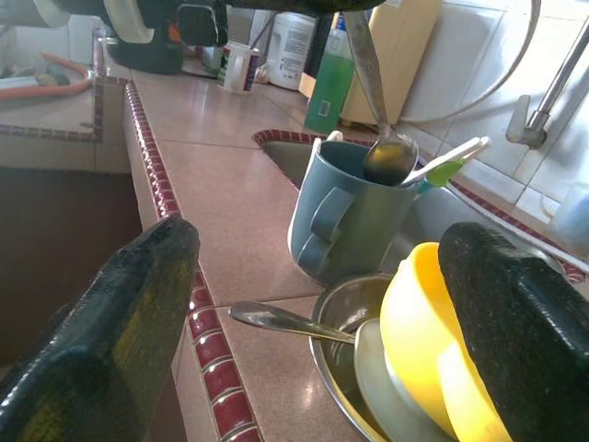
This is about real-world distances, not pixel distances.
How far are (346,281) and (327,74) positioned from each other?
0.49 meters

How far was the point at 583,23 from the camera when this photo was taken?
0.54m

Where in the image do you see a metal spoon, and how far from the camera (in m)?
(392,158), 0.254 m

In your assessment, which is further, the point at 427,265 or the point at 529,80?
the point at 529,80

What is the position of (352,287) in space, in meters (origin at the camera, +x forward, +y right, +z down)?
(0.253, 0.040, 0.049)

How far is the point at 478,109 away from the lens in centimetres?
68.0

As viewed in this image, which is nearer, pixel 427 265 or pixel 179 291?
pixel 179 291

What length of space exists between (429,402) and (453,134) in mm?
668

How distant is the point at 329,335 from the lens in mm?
203

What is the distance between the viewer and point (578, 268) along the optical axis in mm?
451

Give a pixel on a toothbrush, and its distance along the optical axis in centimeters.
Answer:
(451, 159), 25.3 centimeters

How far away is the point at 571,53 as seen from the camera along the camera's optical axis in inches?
20.93

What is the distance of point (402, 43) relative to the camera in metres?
0.72

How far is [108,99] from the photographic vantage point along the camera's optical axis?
2.153ft

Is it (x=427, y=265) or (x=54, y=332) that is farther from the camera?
(x=427, y=265)

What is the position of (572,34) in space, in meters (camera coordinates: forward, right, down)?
(0.551, 0.417, -0.272)

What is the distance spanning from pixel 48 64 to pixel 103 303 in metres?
0.97

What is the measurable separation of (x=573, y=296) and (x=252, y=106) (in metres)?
0.72

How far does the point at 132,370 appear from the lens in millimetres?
60
